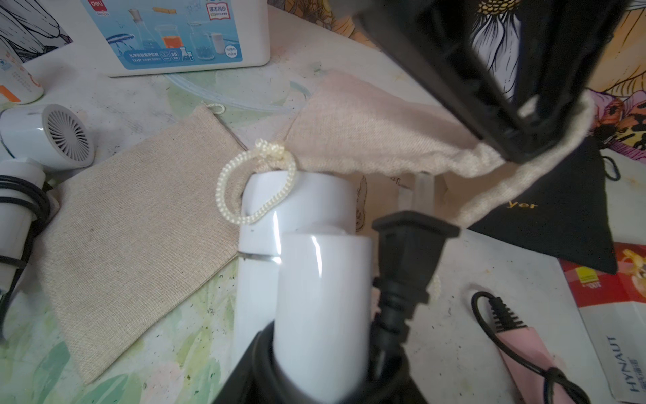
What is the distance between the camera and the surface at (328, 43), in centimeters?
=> 44.2 cm
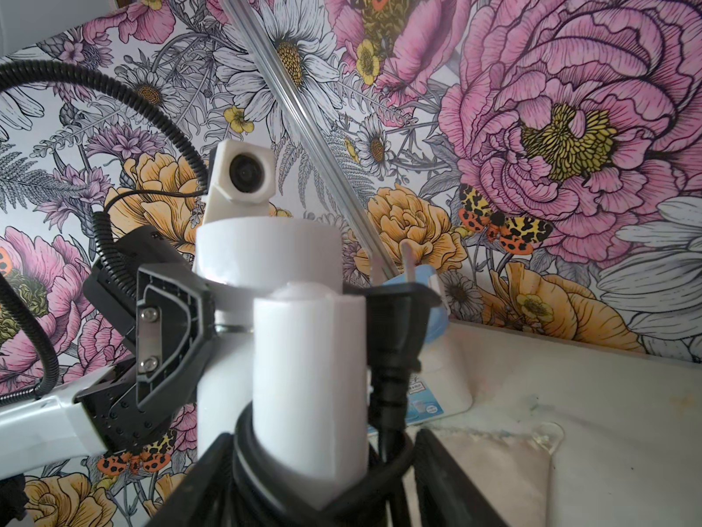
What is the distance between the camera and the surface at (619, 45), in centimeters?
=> 32.3 cm
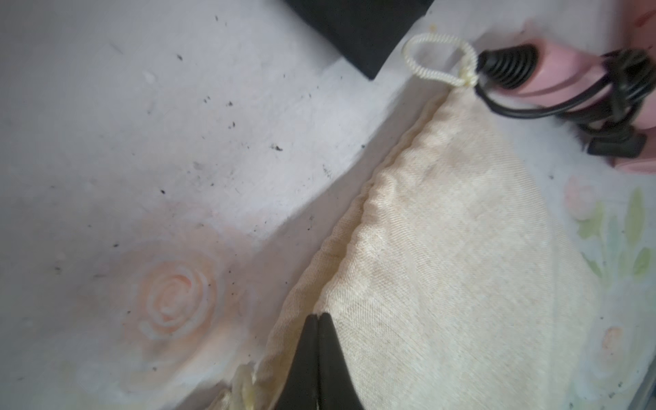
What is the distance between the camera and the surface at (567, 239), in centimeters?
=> 18.4 cm
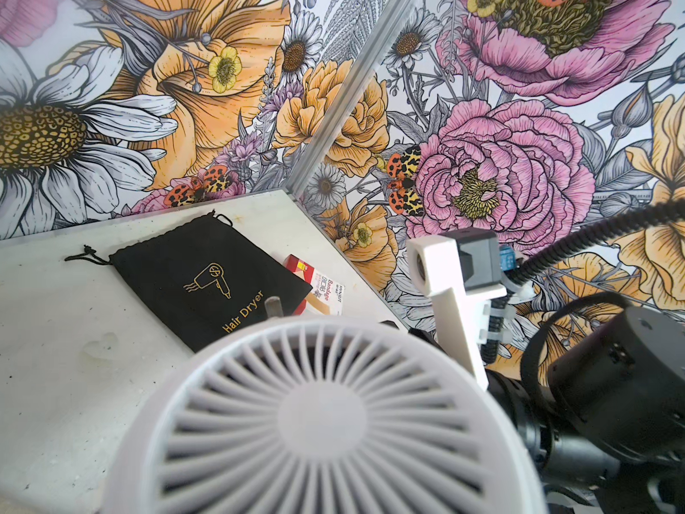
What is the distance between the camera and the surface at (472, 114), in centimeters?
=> 61.2 cm
